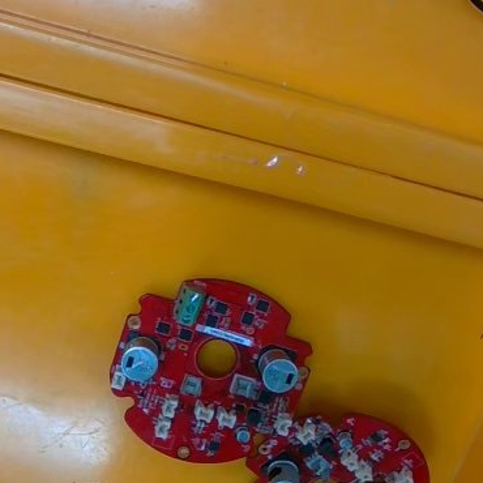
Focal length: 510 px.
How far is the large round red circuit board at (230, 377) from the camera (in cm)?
24.7
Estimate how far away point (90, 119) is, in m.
0.16
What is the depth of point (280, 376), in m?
0.23
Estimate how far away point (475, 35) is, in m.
0.21
